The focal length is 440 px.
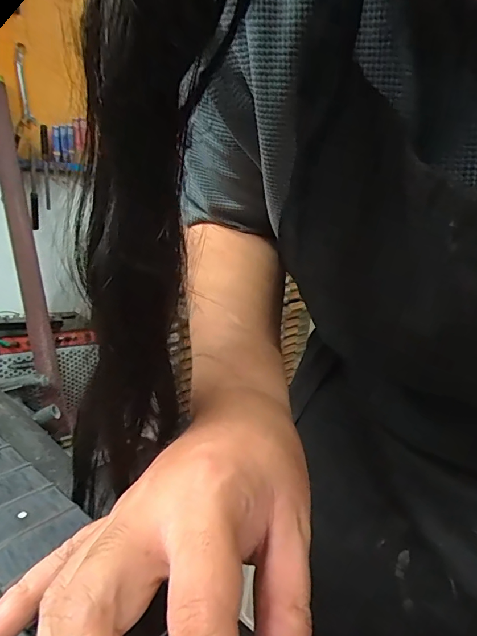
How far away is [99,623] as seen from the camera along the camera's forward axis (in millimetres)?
138

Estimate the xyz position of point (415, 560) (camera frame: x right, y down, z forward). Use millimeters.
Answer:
(172, 235, 426)

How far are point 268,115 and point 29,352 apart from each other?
3.597 ft

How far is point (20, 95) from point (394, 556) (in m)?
1.21

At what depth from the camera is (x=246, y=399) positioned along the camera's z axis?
9.70 inches

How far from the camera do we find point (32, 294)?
1.06 meters

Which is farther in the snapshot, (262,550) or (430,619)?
(430,619)

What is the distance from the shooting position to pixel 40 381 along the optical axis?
3.523 feet

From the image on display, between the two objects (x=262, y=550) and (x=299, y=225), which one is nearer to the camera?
(x=262, y=550)

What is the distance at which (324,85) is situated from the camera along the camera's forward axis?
0.20m

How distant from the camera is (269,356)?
0.29m

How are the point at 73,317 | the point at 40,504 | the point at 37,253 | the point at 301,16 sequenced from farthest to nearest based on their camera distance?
the point at 73,317
the point at 37,253
the point at 40,504
the point at 301,16

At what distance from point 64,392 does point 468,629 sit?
1.03 metres

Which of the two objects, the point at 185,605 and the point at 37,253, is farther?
the point at 37,253

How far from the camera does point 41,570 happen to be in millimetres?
180

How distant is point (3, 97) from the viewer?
1030mm

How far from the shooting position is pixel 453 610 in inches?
16.16

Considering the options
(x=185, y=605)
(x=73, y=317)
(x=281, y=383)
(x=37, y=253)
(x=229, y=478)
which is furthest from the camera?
(x=73, y=317)

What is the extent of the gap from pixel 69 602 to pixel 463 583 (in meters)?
0.41

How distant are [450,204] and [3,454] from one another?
286 millimetres

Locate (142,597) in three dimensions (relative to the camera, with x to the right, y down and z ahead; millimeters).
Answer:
(-34, 97, 152)

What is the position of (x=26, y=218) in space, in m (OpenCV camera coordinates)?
(-0.516, -0.243, 1.066)
